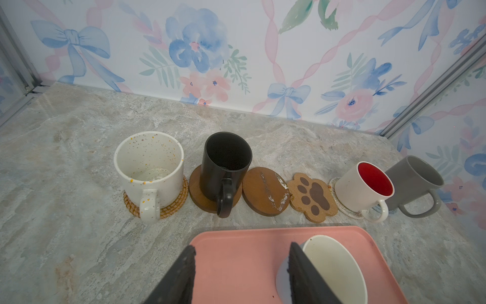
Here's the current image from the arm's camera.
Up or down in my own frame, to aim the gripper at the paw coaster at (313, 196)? Down.
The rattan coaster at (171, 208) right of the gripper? Nope.
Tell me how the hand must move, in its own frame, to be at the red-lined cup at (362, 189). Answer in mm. 259 mm to the right, then 135 mm down, then 226 mm forward.
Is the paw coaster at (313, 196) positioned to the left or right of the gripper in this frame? Right.
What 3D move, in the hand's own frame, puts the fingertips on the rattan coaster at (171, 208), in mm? 120 mm to the left, then 125 mm down, then 165 mm forward.
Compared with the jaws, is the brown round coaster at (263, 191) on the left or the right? Right.
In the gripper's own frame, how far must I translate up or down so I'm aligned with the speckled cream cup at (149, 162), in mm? 63 mm down.
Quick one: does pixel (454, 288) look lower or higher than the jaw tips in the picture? Lower.
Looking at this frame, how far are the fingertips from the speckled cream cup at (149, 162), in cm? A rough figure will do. ~27 cm.
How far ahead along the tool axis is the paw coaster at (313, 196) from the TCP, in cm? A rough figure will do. ~25 cm.
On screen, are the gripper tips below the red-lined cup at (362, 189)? Yep.
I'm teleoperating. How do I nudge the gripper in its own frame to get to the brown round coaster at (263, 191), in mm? 52 mm to the right, then 142 mm down, then 228 mm forward.
